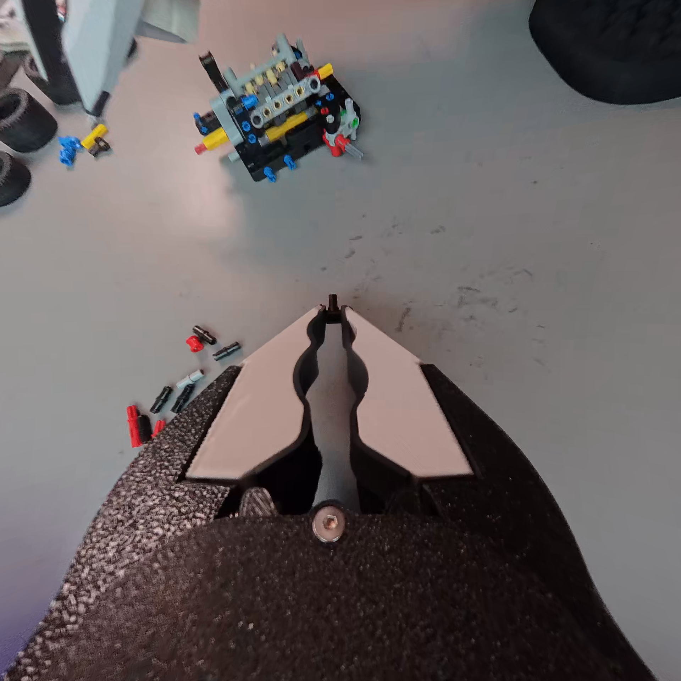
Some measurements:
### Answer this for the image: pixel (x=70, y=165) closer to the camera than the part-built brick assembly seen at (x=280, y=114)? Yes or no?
No

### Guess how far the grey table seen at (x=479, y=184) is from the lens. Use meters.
0.183 meters

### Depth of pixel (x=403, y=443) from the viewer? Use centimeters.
7.1 centimeters

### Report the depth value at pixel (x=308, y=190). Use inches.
7.8 inches

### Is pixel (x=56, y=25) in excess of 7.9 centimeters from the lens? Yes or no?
Yes

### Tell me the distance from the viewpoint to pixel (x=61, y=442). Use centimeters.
16.9 centimeters

